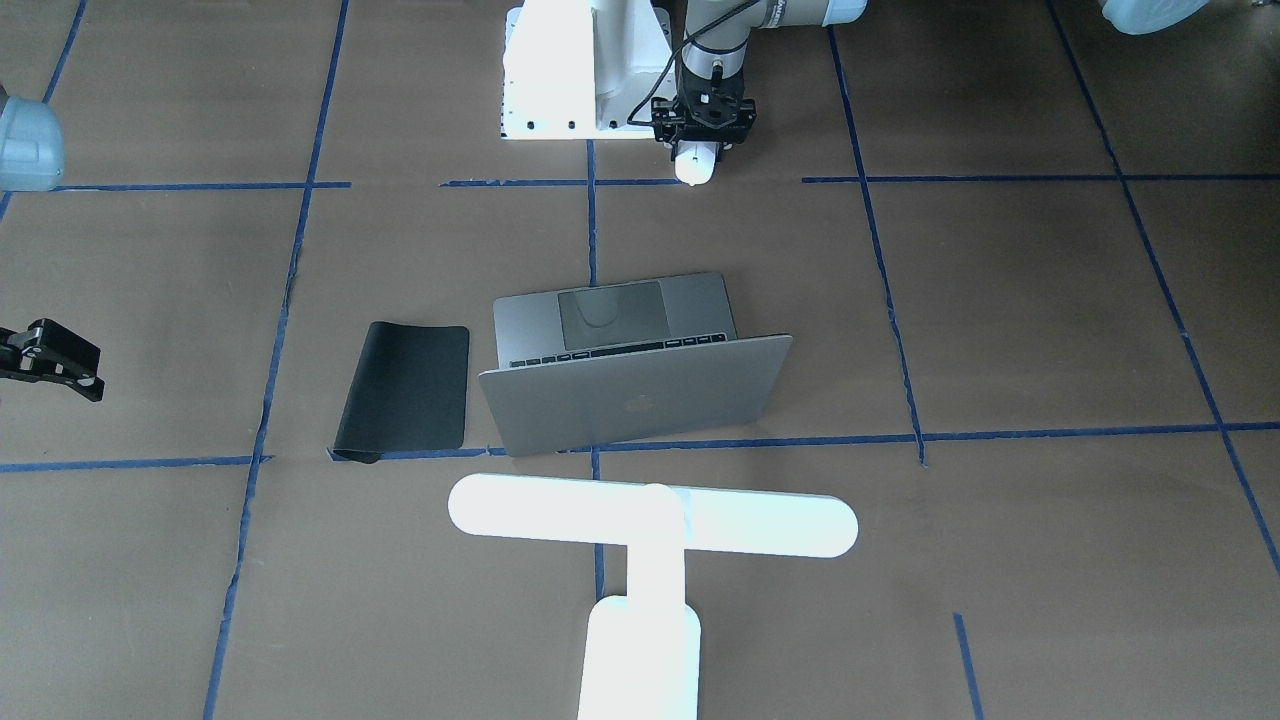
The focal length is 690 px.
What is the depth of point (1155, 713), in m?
0.747
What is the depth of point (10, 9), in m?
1.071
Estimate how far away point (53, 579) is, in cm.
75.1
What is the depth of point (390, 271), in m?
0.922
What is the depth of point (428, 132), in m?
1.022
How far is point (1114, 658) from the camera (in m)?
0.758
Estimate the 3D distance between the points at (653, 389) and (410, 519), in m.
0.326
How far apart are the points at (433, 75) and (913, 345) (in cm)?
81.7
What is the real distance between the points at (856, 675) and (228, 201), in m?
1.009
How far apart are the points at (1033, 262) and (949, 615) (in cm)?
51.3
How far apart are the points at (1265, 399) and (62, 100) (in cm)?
172.9
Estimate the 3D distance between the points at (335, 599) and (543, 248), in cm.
50.2
